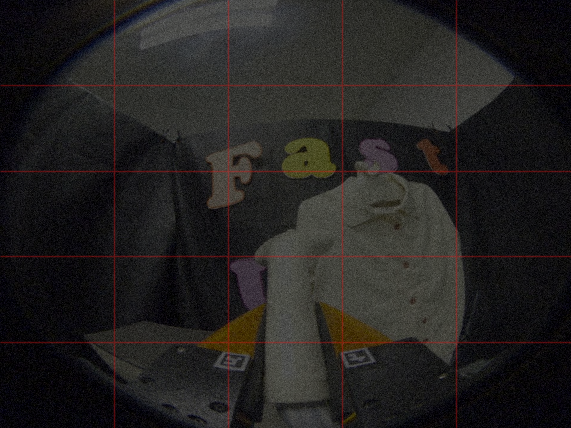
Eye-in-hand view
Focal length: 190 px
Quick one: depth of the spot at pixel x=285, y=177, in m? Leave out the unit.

0.813

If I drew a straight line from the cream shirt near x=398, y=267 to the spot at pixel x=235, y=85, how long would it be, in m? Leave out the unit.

2.276

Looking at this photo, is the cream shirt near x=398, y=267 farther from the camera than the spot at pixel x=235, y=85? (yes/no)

no

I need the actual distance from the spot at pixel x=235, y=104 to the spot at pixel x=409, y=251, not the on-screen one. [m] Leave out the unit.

2.375

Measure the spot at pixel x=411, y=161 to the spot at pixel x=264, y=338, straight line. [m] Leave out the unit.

1.101

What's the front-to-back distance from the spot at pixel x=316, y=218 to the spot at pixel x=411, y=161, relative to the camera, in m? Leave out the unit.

0.443

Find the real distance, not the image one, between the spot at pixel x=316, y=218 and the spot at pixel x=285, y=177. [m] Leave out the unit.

0.454

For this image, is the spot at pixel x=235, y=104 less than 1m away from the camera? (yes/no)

no

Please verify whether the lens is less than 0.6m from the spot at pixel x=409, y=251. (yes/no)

yes

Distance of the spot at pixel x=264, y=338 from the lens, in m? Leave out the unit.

0.085

